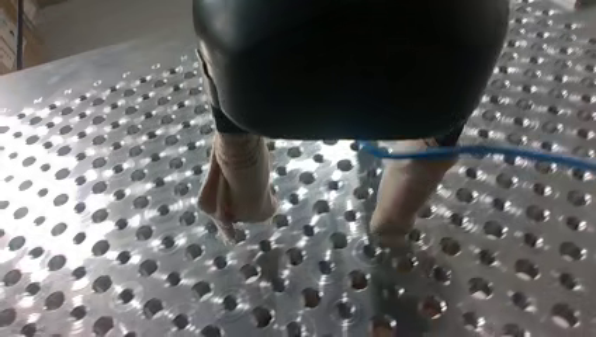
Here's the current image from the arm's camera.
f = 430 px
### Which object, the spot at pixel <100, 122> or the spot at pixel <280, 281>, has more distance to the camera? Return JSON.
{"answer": "spot at pixel <100, 122>"}

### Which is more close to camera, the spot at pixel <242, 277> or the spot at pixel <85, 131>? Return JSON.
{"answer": "spot at pixel <242, 277>"}

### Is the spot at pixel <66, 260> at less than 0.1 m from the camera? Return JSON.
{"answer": false}

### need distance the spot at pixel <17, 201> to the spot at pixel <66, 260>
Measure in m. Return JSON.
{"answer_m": 0.06}

